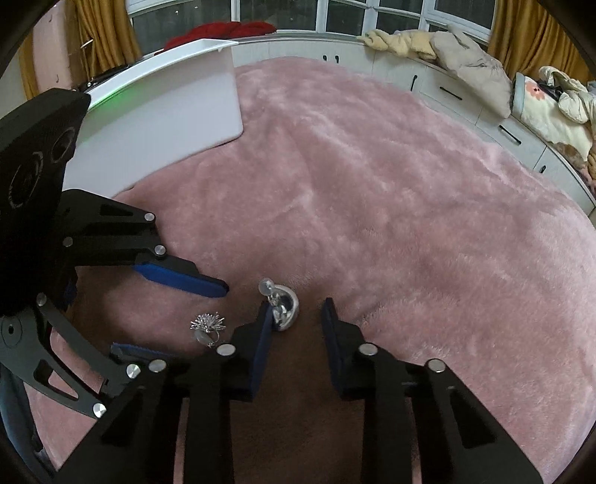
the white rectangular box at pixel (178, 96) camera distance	13.2 centimeters
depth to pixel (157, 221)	14.2 centimeters
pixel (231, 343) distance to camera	8.3 centimeters
